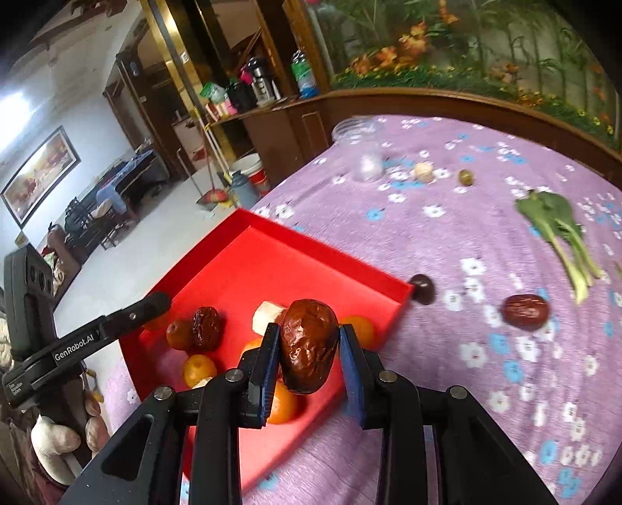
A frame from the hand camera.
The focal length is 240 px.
<question>Estimate the camera's range to point 337,80.</question>
<answer>41.4 inches</answer>
<question>Check the photo: how much farther is point 119,192 than point 436,337?</question>
<answer>86.6 inches</answer>
<question>Of the two, point 477,117 and point 260,158, which is closest to the camera?</question>
<answer>point 477,117</answer>
<question>Say how far point 477,117 is from point 436,337.</question>
<answer>45.7 inches</answer>
<question>How far into the scene is point 180,147, counting from the camera?</question>
<answer>113.3 inches</answer>
<question>how far is it point 337,80 to point 260,158</question>
<answer>32.2 inches</answer>
<question>What depth does the camera see point 450,114 at?</question>
<answer>31.8 inches</answer>
<question>What distance separates point 180,147 from point 450,114?</question>
<answer>137.1 inches</answer>
